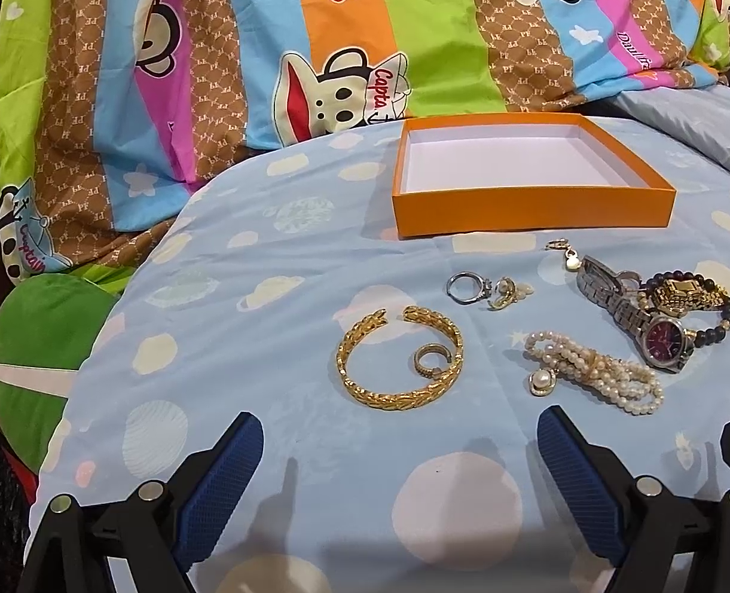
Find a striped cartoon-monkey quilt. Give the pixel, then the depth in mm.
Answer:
(278,40), 446 mm

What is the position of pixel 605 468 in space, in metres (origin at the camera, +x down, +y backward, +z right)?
(0.042, -0.068, 0.058)

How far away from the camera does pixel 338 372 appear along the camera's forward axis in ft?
0.566

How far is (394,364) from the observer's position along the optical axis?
170 millimetres

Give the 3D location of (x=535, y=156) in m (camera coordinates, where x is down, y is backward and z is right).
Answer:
(-0.142, -0.321, 0.167)

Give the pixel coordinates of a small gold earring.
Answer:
(503, 294)

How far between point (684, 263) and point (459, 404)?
0.599 feet

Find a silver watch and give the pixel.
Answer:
(645, 327)

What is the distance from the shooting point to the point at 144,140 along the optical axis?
0.489 m

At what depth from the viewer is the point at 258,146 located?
510 mm

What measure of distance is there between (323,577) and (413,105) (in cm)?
56.0

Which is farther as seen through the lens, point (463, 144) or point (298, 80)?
point (298, 80)

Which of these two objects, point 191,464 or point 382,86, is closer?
point 191,464

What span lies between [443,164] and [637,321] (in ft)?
0.789

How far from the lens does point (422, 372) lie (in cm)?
16.1

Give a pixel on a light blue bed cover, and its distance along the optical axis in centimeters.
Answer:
[290, 458], 14.3 centimeters

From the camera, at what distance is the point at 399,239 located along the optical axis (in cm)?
24.7

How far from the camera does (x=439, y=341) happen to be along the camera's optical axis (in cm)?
17.5

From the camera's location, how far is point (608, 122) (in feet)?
1.329

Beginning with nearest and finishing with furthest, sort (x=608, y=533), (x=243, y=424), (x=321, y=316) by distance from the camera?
(x=608, y=533), (x=243, y=424), (x=321, y=316)

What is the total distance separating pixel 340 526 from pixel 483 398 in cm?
7.9

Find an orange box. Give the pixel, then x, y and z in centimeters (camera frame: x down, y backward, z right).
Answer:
(529, 210), at (-5.7, -21.8, 10.6)

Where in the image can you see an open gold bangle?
[400, 360]
